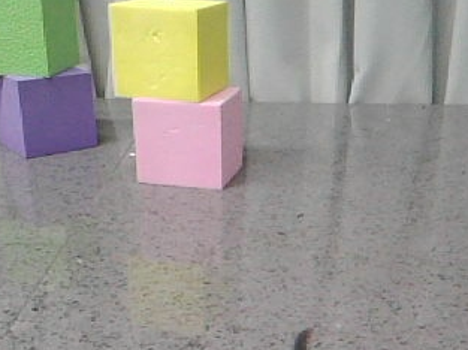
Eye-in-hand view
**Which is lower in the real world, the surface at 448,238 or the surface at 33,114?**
surface at 448,238

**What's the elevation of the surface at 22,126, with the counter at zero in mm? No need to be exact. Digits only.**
25

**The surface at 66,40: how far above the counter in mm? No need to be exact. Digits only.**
82

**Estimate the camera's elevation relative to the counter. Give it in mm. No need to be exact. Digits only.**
169

